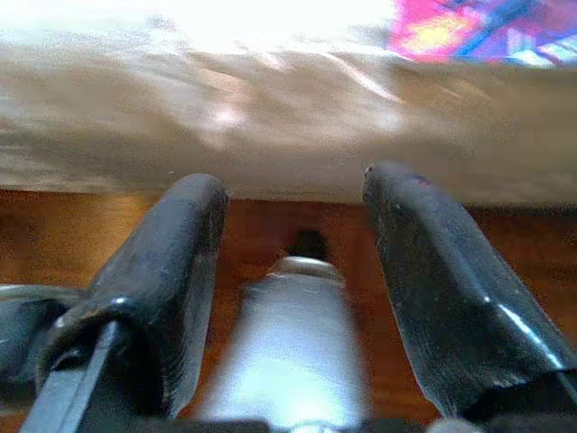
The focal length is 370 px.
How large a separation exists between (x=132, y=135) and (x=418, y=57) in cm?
23.0

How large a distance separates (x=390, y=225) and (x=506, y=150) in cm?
26.0

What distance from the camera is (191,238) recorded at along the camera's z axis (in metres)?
0.065

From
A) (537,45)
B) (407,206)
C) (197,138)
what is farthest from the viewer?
(197,138)

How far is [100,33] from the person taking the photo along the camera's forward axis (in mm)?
248

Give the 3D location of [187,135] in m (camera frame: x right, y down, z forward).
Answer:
(-0.080, -0.064, 0.296)

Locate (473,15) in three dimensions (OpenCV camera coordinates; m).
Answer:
(0.125, -0.131, 0.237)

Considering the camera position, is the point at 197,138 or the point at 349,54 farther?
the point at 197,138

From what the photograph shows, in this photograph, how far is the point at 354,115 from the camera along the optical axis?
0.270 metres

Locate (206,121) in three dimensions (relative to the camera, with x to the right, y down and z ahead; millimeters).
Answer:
(-62, -72, 283)

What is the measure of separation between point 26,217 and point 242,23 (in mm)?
902

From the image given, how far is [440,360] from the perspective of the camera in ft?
0.207

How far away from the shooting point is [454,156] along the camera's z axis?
291mm

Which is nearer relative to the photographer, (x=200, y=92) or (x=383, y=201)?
(x=383, y=201)

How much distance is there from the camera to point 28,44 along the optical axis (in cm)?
25.1

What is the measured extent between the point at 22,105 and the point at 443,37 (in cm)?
31.3

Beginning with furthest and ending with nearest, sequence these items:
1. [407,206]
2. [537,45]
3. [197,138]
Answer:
[197,138], [537,45], [407,206]

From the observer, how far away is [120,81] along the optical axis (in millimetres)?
263

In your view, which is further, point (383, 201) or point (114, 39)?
point (114, 39)

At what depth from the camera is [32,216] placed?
0.893 metres

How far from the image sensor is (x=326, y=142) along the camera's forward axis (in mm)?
288

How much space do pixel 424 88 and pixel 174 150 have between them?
20.6 centimetres

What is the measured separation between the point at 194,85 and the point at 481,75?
0.203m
